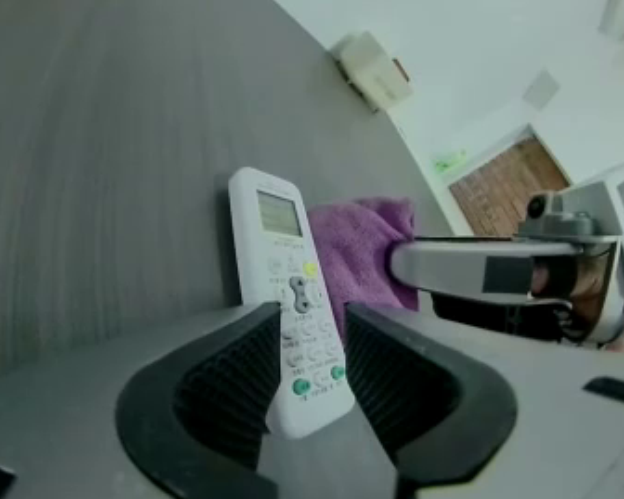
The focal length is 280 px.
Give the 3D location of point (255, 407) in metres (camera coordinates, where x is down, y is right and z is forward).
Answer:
(0.067, -0.023, 0.115)

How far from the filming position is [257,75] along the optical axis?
0.25 meters

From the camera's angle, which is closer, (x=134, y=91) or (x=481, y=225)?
(x=134, y=91)

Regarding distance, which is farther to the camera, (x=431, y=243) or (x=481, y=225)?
(x=481, y=225)

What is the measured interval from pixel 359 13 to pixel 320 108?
490mm

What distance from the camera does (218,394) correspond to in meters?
0.09

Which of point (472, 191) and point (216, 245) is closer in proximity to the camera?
point (216, 245)

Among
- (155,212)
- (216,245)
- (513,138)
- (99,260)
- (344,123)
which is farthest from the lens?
(513,138)

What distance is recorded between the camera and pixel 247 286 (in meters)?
0.13

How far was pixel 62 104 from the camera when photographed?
0.281 feet

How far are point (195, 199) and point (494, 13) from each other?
46.62 inches

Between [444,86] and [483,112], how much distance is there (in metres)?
0.53

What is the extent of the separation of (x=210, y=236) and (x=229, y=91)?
0.14 meters

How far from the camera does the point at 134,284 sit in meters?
0.10

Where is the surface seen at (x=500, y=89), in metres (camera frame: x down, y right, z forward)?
(-0.780, 1.018, 1.144)

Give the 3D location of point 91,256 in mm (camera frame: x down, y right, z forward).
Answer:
(7, -79, 87)

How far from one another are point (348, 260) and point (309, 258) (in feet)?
0.07

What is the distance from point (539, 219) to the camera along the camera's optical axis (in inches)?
6.72

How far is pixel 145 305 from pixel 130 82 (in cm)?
11.9

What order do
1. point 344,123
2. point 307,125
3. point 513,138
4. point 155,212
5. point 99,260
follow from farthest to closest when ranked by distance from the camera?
point 513,138 > point 344,123 > point 307,125 > point 155,212 > point 99,260

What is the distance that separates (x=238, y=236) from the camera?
131mm

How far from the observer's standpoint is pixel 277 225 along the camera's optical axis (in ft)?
0.47

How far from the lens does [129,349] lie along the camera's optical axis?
3.19 inches
